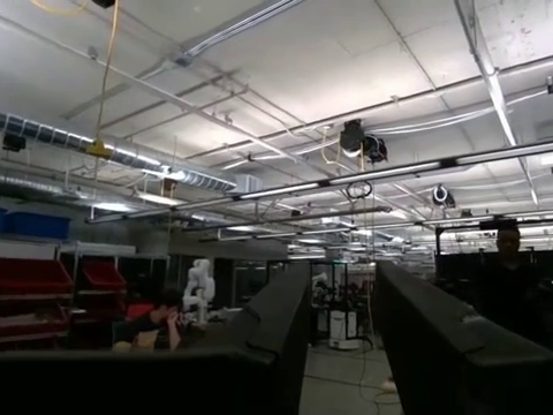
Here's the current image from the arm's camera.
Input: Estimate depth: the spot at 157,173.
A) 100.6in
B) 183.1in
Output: B) 183.1in
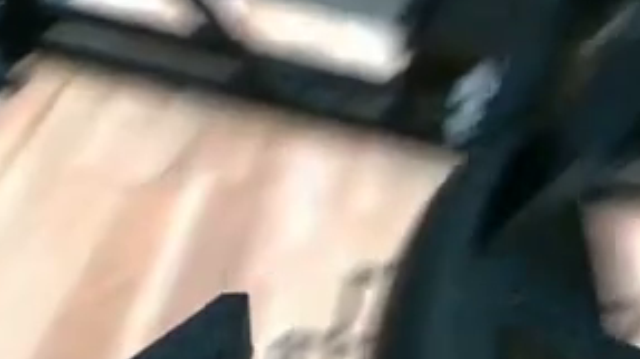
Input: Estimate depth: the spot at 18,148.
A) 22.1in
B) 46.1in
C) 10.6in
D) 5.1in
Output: A) 22.1in
